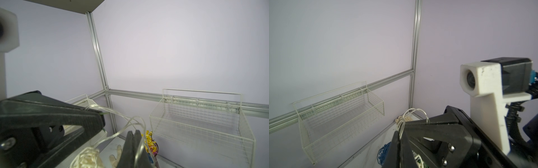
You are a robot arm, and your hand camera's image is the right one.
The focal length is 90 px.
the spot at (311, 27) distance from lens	303 mm.
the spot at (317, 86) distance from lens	358 mm.
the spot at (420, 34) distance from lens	687 mm.
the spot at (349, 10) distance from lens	364 mm.
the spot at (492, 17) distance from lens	434 mm.
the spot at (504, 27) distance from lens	417 mm.
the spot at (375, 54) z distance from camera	508 mm.
